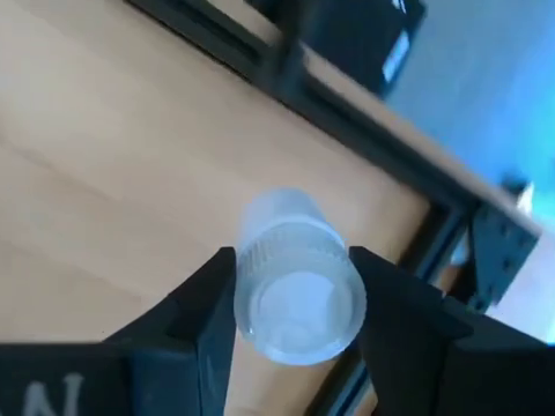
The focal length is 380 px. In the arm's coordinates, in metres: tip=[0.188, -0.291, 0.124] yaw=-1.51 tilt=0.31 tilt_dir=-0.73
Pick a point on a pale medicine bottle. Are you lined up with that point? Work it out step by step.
Pale medicine bottle: at (296, 295)
Spot straight below the gripper: (288, 268)
Offset right in the image ≈ -0.006 m (as if seen from straight overhead; perspective puts the point's pixel right of the landing spot)
Offset up in the image ≈ 0.002 m
Image right, in the arm's axes = (cos(yaw), sin(yaw)) = (cos(-1.51), sin(-1.51)) = (0.061, -0.998)
Image up, in the arm's axes = (-sin(yaw), cos(yaw)) = (0.998, 0.061)
Move = offset right * image right + offset up * image up = -0.006 * (0.061, -0.998) + 0.002 * (0.998, 0.061) = (0.002, 0.006) m
Target = tip + move = (0.188, -0.291) + (0.002, 0.006) = (0.190, -0.285) m
Distance to move = sqrt(0.002^2 + 0.006^2) = 0.006 m
Lined up (within 0.02 m)? 0.006 < 0.02, so yes
